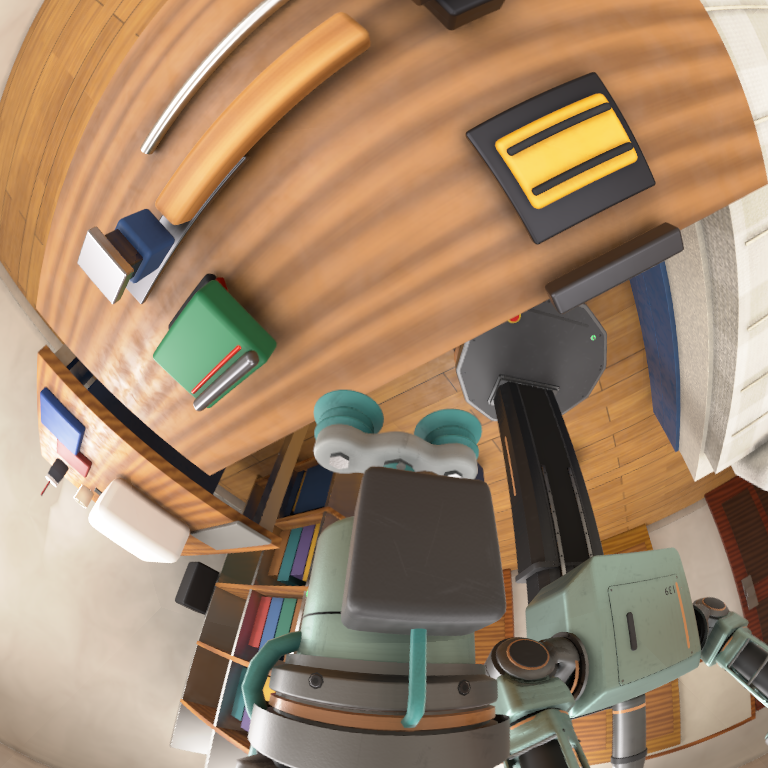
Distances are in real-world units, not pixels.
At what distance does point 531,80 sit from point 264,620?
1835 mm

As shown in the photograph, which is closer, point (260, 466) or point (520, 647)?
point (520, 647)

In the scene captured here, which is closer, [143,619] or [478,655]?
[143,619]

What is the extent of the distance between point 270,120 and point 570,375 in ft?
3.762

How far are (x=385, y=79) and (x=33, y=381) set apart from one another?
2662mm

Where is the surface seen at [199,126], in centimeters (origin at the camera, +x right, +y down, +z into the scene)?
(-20.7, -28.8, 24.9)

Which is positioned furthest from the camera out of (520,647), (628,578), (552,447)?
(552,447)

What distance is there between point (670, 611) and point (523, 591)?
3073mm

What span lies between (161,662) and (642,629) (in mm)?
2563

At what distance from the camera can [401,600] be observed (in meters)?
0.050

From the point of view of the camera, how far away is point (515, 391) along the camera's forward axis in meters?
1.040

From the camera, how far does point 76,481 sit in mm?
1134

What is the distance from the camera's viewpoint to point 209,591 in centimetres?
148.2

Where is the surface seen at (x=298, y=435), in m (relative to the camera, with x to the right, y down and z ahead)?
(-0.366, 0.221, 1.372)

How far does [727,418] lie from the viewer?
0.586 meters

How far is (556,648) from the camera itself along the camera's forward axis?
316mm

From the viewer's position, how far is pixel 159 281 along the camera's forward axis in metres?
0.382

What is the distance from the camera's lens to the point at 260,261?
0.358m

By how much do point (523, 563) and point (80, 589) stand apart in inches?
94.01

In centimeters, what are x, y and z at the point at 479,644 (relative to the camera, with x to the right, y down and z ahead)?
(93.4, 254.8, 243.3)

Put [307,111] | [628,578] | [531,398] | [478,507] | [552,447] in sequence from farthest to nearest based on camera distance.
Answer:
[531,398] > [552,447] > [628,578] > [307,111] > [478,507]

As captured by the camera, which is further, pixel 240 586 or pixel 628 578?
pixel 240 586

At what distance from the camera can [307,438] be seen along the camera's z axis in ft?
5.968
